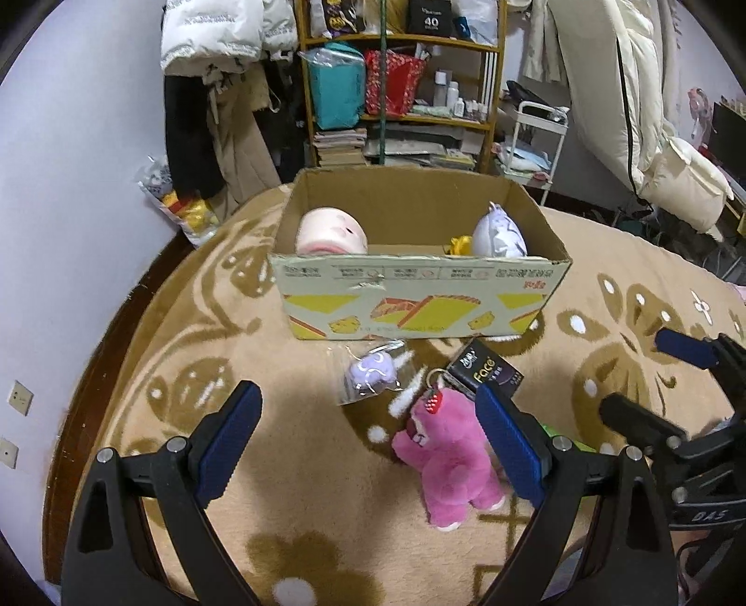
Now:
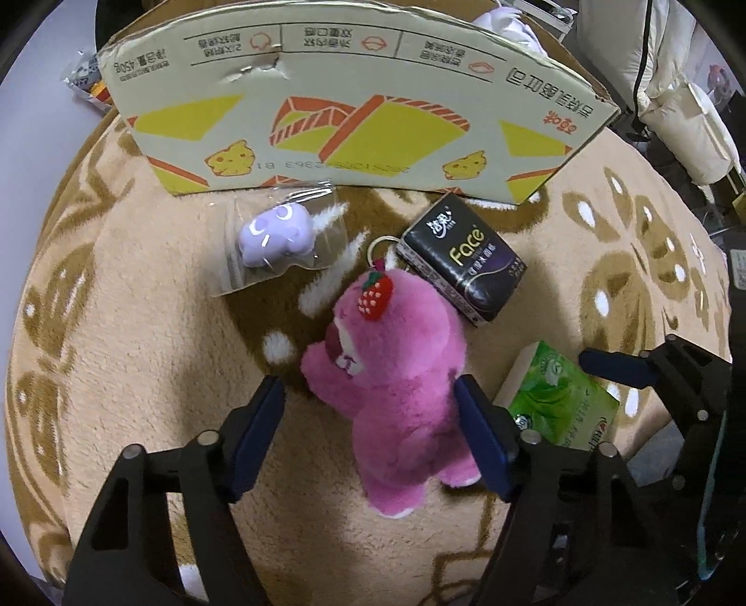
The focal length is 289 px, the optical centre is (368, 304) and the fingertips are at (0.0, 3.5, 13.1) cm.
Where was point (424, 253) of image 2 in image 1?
[459, 377]
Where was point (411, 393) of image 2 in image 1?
[455, 450]
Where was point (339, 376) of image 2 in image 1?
[415, 446]
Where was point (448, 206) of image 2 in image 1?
[472, 347]
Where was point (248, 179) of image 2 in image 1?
[352, 335]
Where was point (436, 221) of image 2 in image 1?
[465, 358]
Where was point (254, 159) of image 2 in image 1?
[359, 325]
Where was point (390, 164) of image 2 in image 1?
[437, 326]
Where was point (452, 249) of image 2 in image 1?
[475, 373]
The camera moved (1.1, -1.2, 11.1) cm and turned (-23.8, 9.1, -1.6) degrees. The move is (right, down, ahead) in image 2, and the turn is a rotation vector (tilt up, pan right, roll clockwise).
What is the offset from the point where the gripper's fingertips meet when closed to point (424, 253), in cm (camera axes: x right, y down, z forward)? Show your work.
Match in image 1: (459, 377)
Lens distortion: too large to triangulate
Estimated depth ≈ 14.0 cm
Right of the camera = (x - centre x) * depth / focal length = (424 - 368) * 14.0 / 289 = 2.7 cm
Down from the camera = (y - centre y) * depth / focal length = (253 - 304) * 14.0 / 289 = -2.5 cm
From the fingertips = (right, down, depth) - fingertips = (2.7, -2.5, 14.0) - (0.0, 3.5, 13.1) = (2.7, -6.0, 0.9) cm
If I closed now, would that point be between the fingertips? no
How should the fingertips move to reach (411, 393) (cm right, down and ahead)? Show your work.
Match in image 1: (455, 450)
Lens distortion: too large to triangulate
Estimated depth ≈ 10.3 cm
Right of the camera = (x - centre x) * depth / focal length = (411 - 368) * 10.3 / 289 = 1.5 cm
Down from the camera = (y - centre y) * depth / focal length = (393 - 304) * 10.3 / 289 = 3.2 cm
From the fingertips = (right, down, depth) - fingertips = (1.5, 3.2, 10.3) - (0.0, 3.5, 13.1) = (1.5, -0.3, -2.8) cm
If I closed now, would that point be between the fingertips? maybe
